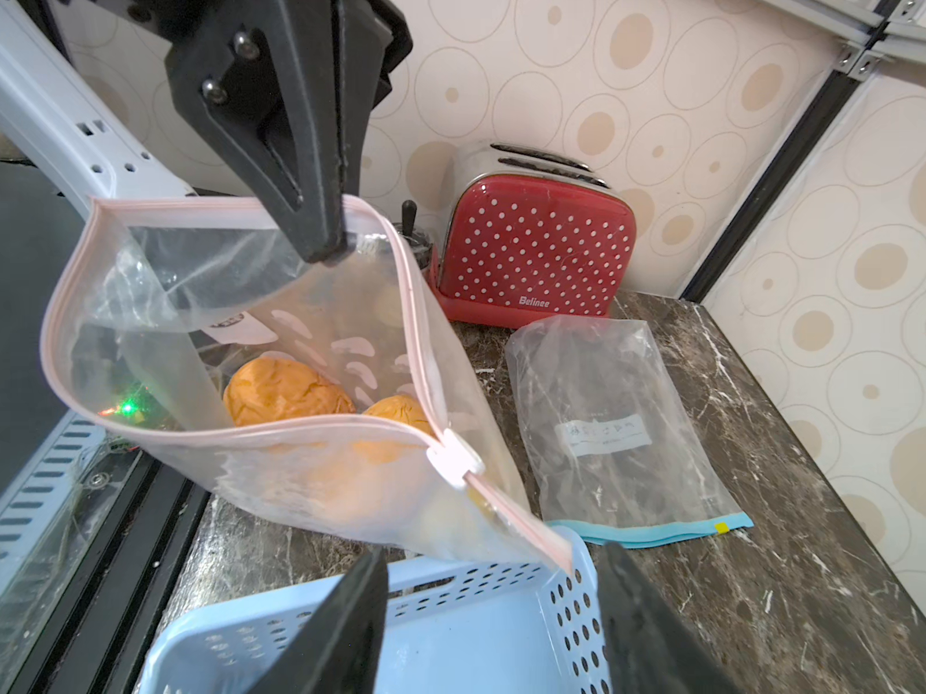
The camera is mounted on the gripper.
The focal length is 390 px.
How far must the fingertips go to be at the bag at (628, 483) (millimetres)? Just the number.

375

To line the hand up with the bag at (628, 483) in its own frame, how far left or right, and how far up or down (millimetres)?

right by 149, down by 229

